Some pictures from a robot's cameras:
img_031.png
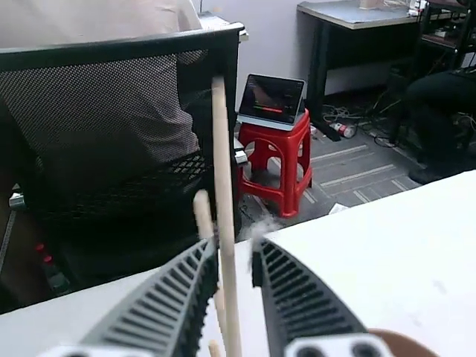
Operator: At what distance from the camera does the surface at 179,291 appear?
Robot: 0.10m.
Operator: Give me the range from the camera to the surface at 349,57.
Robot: 1.82m.
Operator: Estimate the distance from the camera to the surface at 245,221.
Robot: 1.35m.
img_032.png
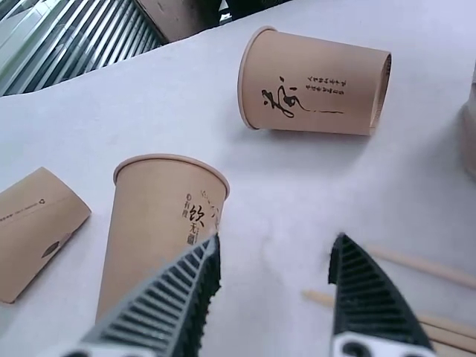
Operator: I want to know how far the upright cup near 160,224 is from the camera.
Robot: 0.17m.
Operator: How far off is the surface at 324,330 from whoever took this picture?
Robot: 0.17m.
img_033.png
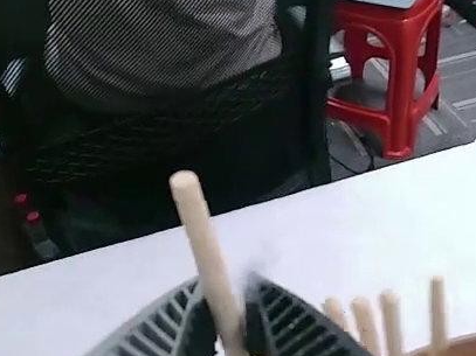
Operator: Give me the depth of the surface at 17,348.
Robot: 0.40m.
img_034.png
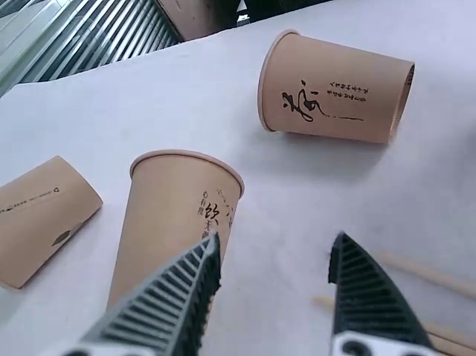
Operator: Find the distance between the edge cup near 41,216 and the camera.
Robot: 0.24m.
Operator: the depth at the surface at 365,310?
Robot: 0.09m.
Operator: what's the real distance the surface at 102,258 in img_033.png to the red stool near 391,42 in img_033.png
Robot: 0.96m.
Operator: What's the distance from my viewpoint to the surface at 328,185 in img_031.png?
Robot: 1.51m.
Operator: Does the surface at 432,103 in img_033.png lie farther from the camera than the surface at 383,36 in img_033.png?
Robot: Yes.
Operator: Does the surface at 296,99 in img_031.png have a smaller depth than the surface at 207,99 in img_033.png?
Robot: No.
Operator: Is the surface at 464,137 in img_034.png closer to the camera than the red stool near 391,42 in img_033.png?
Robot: Yes.
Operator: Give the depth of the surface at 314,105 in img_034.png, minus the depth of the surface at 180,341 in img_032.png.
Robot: 0.14m.
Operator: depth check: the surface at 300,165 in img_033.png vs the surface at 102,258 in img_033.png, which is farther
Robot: The surface at 300,165 in img_033.png.
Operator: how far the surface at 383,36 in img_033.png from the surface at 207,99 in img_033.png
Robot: 0.65m.
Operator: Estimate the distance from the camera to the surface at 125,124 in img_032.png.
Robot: 0.39m.
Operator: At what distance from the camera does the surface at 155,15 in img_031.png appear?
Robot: 0.68m.
